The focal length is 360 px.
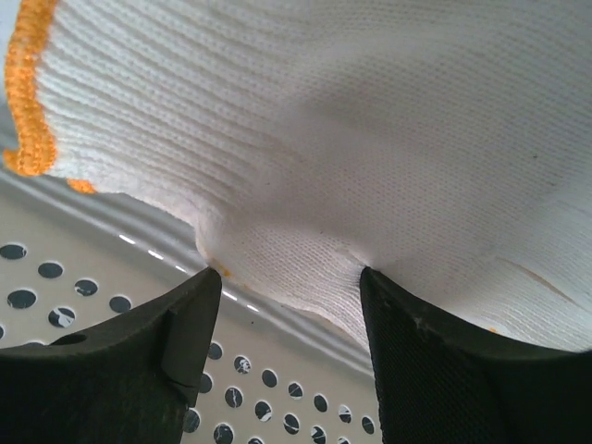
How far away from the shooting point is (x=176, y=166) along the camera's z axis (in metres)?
0.11

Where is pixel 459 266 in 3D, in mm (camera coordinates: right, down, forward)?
(58, 15, 130)

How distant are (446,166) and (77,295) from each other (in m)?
0.13

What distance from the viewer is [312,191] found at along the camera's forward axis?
120mm

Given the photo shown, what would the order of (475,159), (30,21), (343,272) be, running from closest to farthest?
(30,21) → (475,159) → (343,272)

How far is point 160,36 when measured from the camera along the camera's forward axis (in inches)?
3.57

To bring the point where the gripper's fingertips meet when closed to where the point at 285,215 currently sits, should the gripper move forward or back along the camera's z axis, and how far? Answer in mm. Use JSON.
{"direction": "back", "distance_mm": 26}

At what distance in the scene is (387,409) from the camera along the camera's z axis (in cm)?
10.5

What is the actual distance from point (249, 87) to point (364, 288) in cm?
7.9

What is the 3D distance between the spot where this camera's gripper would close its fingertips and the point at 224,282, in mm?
36

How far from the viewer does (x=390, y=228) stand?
124mm

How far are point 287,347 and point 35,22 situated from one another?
0.15m

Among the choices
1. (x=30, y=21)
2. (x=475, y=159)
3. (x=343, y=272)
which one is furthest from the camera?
(x=343, y=272)

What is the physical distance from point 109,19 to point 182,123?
0.03m

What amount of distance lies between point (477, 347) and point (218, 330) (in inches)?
4.60

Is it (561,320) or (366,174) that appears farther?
(561,320)

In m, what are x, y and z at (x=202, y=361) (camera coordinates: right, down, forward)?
(-0.031, 0.044, 0.117)

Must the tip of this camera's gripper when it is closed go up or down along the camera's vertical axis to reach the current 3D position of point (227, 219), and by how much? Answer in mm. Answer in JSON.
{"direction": "up", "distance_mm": 22}

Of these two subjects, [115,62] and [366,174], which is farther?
[366,174]

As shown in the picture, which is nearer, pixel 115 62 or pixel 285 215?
pixel 115 62

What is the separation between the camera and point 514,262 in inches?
5.06

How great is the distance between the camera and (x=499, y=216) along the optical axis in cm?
11.9

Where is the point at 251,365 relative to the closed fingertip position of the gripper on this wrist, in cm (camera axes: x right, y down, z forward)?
(-1.7, 4.2, 0.9)

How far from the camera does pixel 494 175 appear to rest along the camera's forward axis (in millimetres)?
111

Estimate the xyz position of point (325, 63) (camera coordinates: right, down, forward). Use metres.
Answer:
(0.008, -0.044, 0.097)

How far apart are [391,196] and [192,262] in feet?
0.30

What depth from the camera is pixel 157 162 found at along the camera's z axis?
11.0cm
